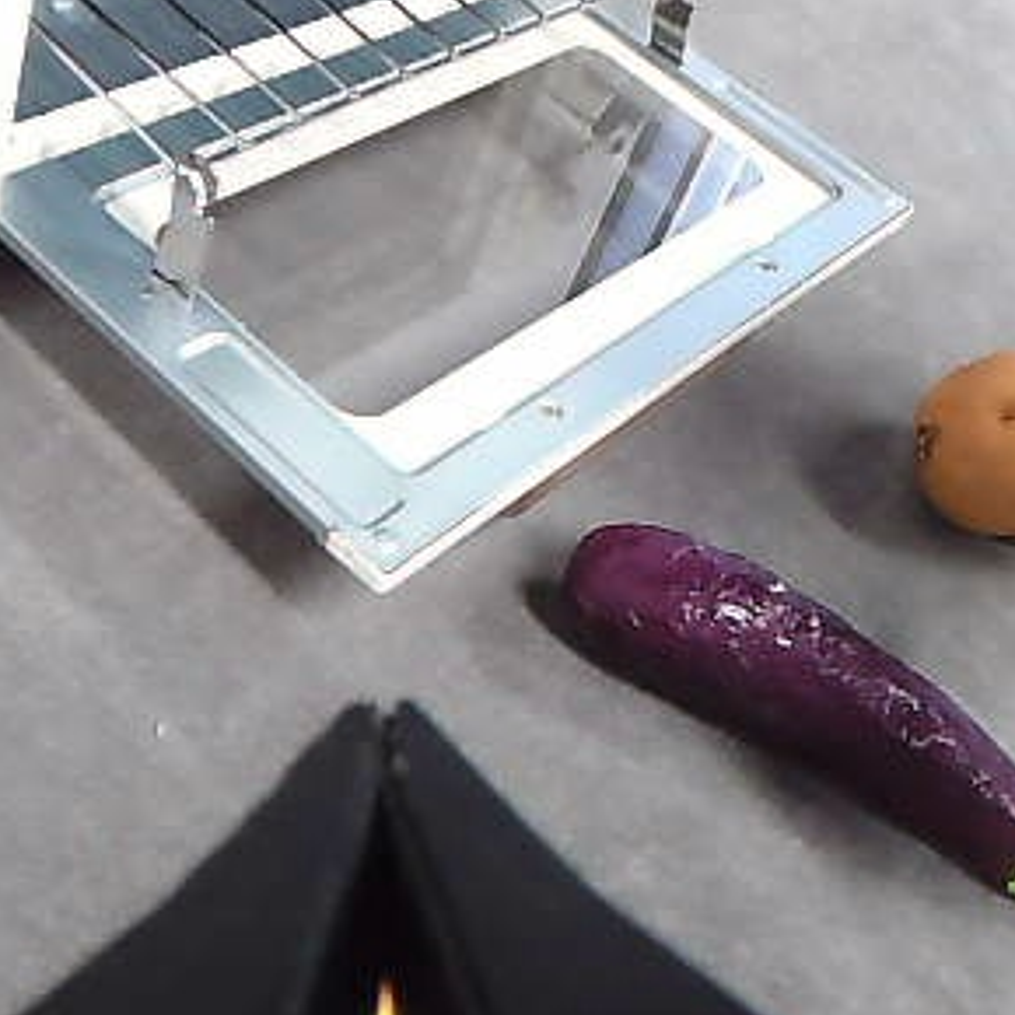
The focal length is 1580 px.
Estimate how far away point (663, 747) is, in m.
0.435
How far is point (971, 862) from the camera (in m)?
0.432
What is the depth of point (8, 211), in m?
0.431
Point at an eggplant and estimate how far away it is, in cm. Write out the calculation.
Location: (698, 624)
Edge pixels: (819, 772), (887, 654)
Apparent size = sqrt((887 - 819)^2 + (772 - 654)^2) = 136 px
Real size ≈ 3.7 cm
Depth = focal length * real size / apparent size = 1580 * 3.7 / 136 = 43.0 cm
